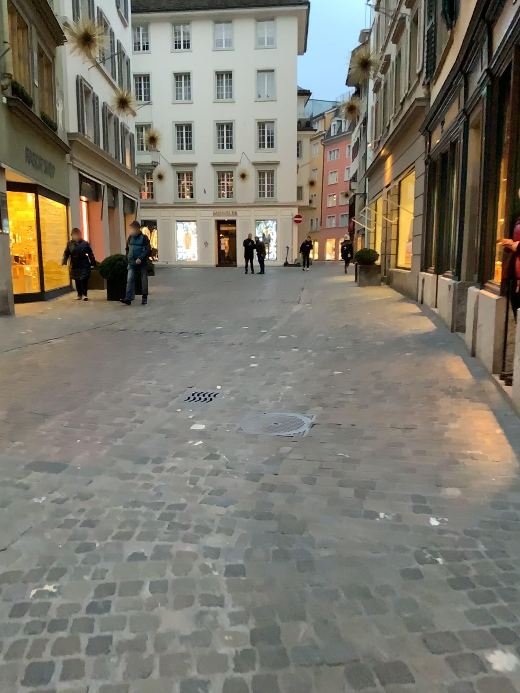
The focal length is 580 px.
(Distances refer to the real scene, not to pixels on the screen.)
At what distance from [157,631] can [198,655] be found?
0.61ft

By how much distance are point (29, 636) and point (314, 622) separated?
0.93 metres

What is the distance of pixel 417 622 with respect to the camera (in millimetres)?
1872

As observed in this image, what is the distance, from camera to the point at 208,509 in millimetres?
2717

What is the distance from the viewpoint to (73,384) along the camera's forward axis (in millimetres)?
4965

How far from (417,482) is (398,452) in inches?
16.8

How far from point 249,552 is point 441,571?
74 centimetres

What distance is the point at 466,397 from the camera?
14.5ft

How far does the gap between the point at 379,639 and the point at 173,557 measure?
875mm

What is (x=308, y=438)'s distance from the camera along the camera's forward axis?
3641mm

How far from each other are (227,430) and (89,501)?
119cm

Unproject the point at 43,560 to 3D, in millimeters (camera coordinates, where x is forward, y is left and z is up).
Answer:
(2316, 868, -892)

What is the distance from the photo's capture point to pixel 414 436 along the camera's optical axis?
11.9 feet

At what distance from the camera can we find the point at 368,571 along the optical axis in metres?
2.17

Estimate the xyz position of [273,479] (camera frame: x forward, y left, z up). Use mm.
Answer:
(3039, -78, -742)

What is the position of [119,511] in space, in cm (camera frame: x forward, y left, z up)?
(271, 66, -81)

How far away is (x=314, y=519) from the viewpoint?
2.59 m

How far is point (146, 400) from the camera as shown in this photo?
452 centimetres
